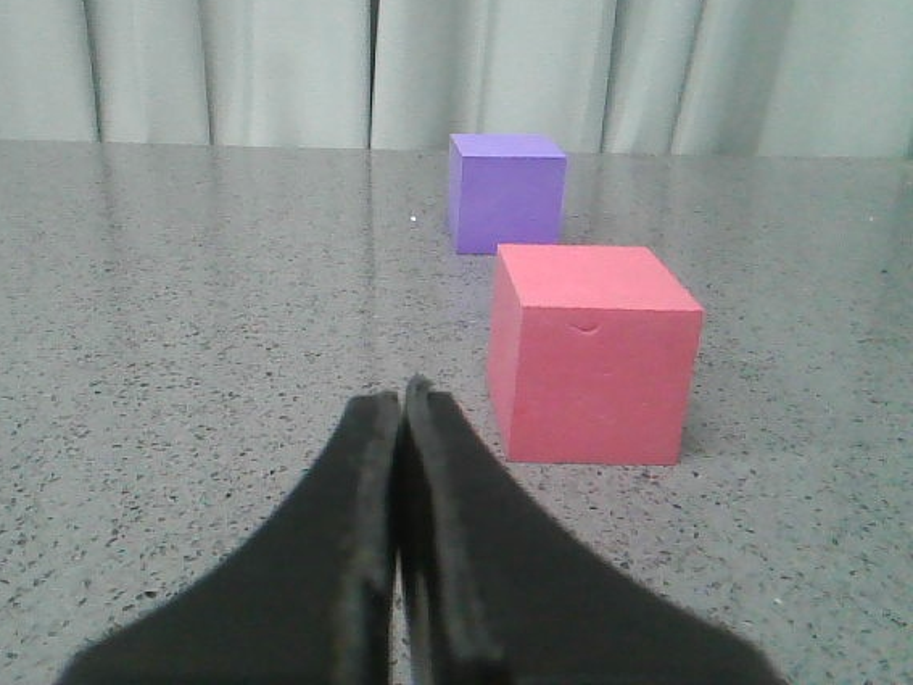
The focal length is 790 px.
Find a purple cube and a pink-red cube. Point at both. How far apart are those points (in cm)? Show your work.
Purple cube: pixel (506, 178), depth ≈ 44.9 cm
Pink-red cube: pixel (596, 326), depth ≈ 25.5 cm
Difference across the image ≈ 6.9 cm
Depth difference = 44.9 − 25.5 = 19.4 cm
Straight-line distance = √(difference across the image² + depth difference²) = √(6.9² + 19.4²) = 20.6 cm
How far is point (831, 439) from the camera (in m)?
0.293
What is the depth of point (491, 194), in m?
0.453
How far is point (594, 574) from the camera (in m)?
0.071
